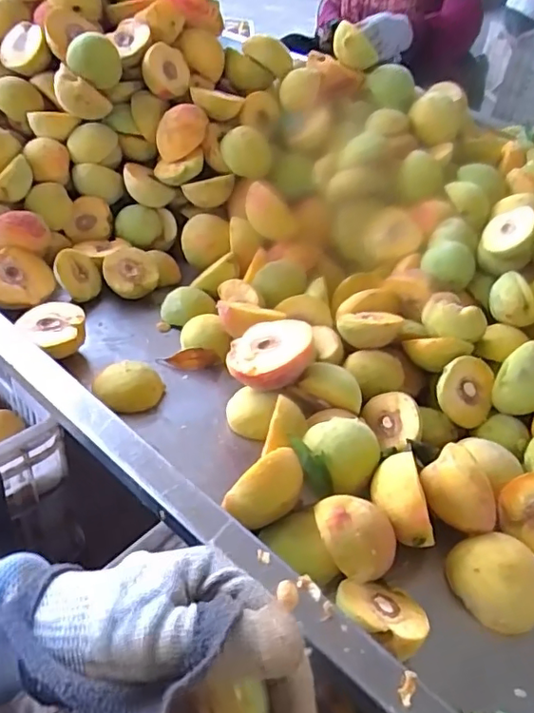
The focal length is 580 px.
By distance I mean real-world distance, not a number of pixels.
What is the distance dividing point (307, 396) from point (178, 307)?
187 millimetres

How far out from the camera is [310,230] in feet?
2.268

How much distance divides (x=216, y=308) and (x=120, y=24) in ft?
1.282

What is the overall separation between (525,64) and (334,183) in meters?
1.016

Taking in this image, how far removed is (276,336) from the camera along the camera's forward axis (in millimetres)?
492

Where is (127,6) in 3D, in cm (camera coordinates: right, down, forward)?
(-17.4, -43.9, 72.4)

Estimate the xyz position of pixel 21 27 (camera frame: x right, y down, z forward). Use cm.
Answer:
(-29.5, -39.5, 69.4)

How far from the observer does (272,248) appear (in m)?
0.653

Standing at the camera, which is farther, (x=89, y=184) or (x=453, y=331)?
(x=89, y=184)

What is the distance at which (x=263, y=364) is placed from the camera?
18.30 inches

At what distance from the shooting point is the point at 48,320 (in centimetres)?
52.4

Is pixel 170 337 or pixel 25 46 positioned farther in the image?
pixel 25 46

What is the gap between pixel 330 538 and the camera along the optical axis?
1.200 ft

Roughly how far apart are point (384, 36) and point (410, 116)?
557 mm

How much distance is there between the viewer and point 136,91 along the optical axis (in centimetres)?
70.3

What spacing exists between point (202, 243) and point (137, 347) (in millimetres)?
159

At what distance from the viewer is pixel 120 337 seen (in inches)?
23.48

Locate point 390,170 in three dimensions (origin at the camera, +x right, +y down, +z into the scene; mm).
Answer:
(142, -215, 666)

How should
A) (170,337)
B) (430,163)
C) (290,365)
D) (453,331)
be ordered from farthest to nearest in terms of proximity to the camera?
(430,163)
(170,337)
(453,331)
(290,365)

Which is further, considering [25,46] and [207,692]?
[25,46]

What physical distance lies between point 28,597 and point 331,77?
0.682 meters

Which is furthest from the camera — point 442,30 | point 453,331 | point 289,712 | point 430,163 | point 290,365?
point 442,30

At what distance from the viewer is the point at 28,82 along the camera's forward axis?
2.271ft
